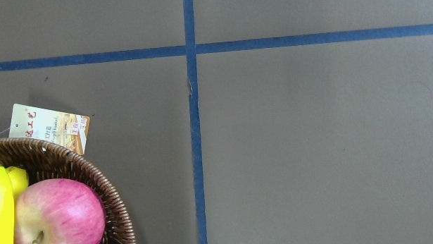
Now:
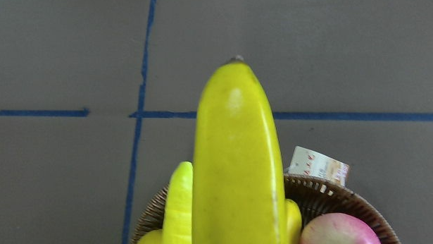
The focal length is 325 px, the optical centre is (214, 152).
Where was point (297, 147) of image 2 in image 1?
[15, 105]
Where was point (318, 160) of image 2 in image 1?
[42, 117]
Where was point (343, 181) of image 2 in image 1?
[83, 135]
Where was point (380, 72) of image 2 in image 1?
[111, 2]
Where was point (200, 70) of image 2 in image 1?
out of view
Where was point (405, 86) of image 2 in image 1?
[138, 16]
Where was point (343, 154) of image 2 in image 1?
[82, 105]
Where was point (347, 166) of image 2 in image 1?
[86, 118]
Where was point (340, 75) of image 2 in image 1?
[69, 9]
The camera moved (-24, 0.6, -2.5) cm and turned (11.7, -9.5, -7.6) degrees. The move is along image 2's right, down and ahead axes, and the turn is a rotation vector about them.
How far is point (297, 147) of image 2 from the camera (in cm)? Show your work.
Match in image 1: (15, 105)
Lens distortion: small
With the camera's turn undone = (15, 105) rotated by (-11.7, 9.5, 7.6) degrees = (88, 153)
Parallax in x = 88 − 297 = -209 px
Pixels from centre = 88 − 214 = -126 px
Depth = (focal length × move right − pixels from centre × move ahead) / parallax = (325 × (-24) − (-126) × (-2.5)) / (-209) = (-7800 − 315) / (-209) = -8115 / (-209) = 38.8 cm
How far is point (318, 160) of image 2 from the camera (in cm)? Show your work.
Match in image 1: (42, 117)
Lens distortion: small
With the camera's turn undone = (42, 117) rotated by (-11.7, 9.5, 7.6) degrees = (108, 166)
Parallax in x = 108 − 318 = -210 px
Pixels from centre = 108 − 214 = -106 px
Depth = (focal length × move right − pixels from centre × move ahead) / parallax = (325 × (-24) − (-106) × (-2.5)) / (-210) = (-7800 − 265) / (-210) = -8065 / (-210) = 38.4 cm
